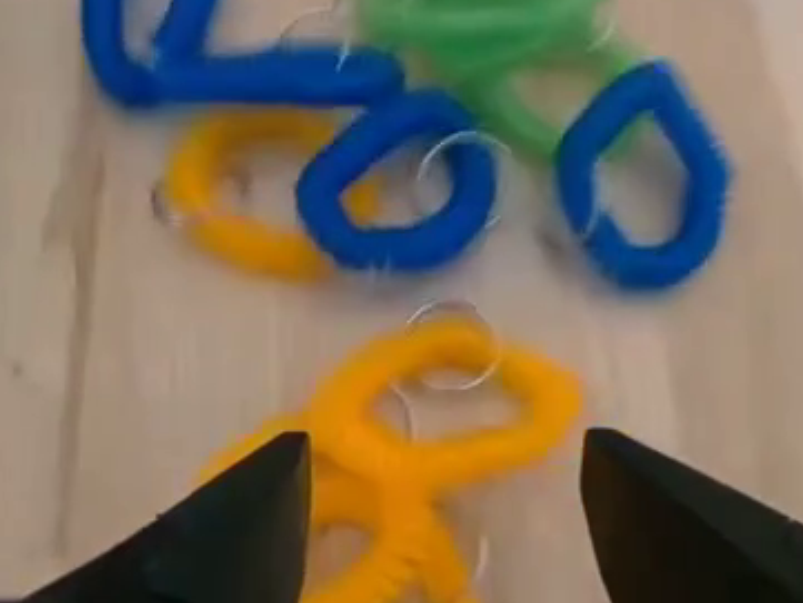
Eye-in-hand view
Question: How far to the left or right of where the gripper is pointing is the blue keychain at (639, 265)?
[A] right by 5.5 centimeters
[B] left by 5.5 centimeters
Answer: A

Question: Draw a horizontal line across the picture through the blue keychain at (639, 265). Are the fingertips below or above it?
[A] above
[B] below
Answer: B

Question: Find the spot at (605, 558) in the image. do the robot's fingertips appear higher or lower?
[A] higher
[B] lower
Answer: A

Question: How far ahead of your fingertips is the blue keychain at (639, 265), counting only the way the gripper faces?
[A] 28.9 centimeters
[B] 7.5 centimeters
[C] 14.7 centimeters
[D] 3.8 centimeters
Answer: B

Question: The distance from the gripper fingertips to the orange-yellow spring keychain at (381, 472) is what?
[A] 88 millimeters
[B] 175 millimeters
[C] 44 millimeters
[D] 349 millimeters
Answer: C

